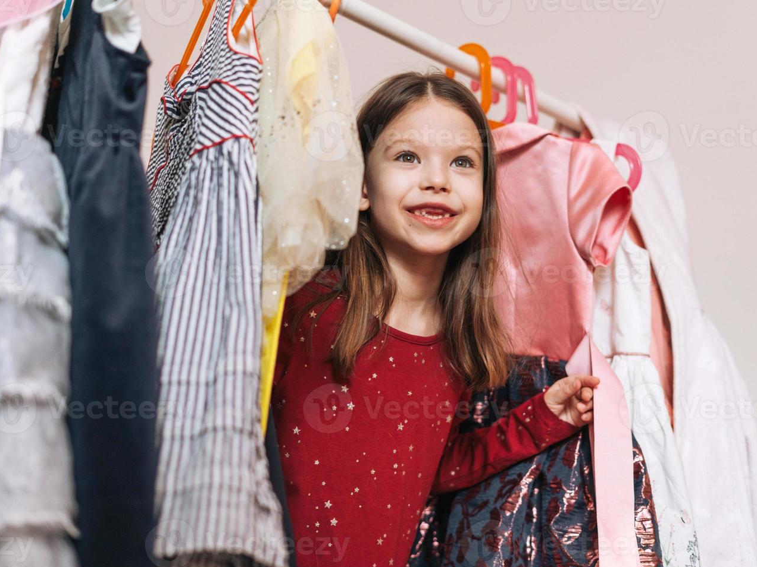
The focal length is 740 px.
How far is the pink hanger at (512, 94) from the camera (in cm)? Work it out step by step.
Edge pixels: (499, 56), (510, 123)
Physical size ~ 10.0 cm
Apparent size = sqrt((510 - 499)**2 + (123 - 56)**2) = 68 px
Depth = focal length * physical size / apparent size = 740 * 10.0 / 68 = 108.8 cm
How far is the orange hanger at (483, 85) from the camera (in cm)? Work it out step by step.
Edge pixels: (449, 67), (501, 126)
Physical size ~ 11.1 cm
Apparent size = sqrt((501 - 449)**2 + (126 - 67)**2) = 79 px
Depth = focal length * physical size / apparent size = 740 * 11.1 / 79 = 104.0 cm
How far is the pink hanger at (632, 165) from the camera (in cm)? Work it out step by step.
Edge pixels: (618, 143), (637, 187)
Physical size ~ 7.1 cm
Apparent size = sqrt((637 - 618)**2 + (187 - 143)**2) = 48 px
Depth = focal length * physical size / apparent size = 740 * 7.1 / 48 = 109.5 cm
